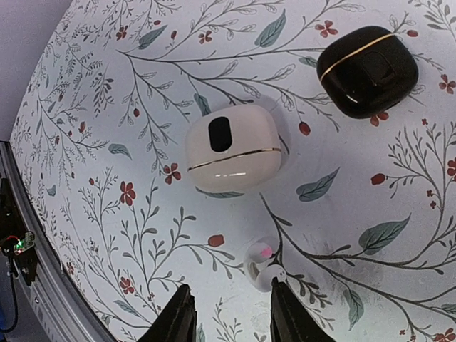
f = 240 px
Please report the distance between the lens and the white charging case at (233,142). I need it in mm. It's 120 millimeters away.
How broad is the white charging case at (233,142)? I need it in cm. Best guess: 5.0 centimeters.
